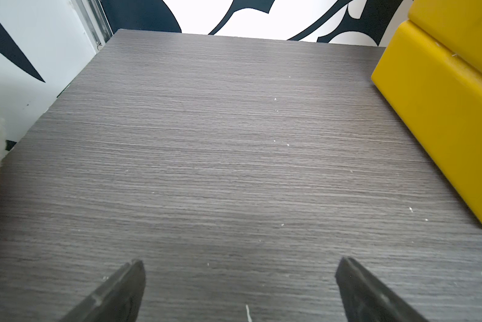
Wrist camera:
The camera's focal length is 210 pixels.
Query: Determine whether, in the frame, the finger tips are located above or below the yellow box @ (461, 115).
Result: Below
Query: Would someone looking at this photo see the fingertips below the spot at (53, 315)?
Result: No
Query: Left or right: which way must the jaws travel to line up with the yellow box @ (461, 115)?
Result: Right
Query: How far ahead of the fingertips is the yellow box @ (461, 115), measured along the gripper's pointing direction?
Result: 113 millimetres
